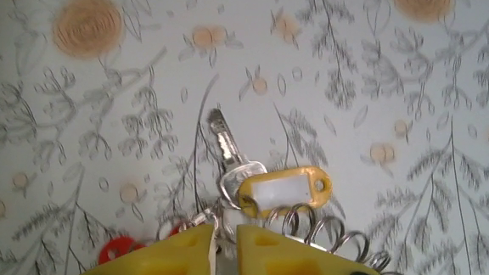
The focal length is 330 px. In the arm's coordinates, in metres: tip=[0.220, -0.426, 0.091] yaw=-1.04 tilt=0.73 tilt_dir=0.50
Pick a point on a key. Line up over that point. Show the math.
Key: pixel (238, 168)
Going straight down, the gripper lands at: (221, 228)
Offset right in the image: about 0.010 m
Offset up in the image: about 0.029 m
Image right, in the arm's axes = (cos(yaw), sin(yaw)) = (cos(-1.04), sin(-1.04)) = (0.506, -0.862)
Image up, in the arm's axes = (-sin(yaw), cos(yaw)) = (0.862, 0.506)
Move = offset right * image right + offset up * image up = 0.010 * (0.506, -0.862) + 0.029 * (0.862, 0.506) = (0.030, 0.006) m
New position = tip + move = (0.220, -0.426) + (0.030, 0.006) = (0.250, -0.420) m
Length of the move = sqrt(0.030^2 + 0.006^2) = 0.031 m
Lined up before moving (within 0.02 m)? 0.031 >= 0.02, so no
